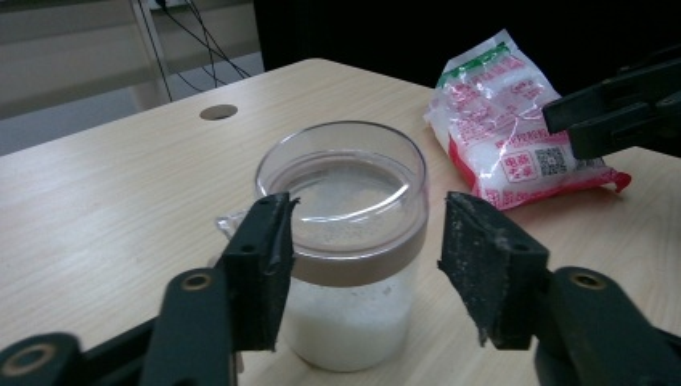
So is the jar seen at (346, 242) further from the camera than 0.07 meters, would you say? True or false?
True.
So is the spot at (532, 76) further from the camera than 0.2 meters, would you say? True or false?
True.
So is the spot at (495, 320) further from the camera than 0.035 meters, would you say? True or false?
True.
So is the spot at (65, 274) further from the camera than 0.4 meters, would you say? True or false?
False.
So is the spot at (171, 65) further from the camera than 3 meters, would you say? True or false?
False.
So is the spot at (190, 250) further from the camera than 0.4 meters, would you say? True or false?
False.
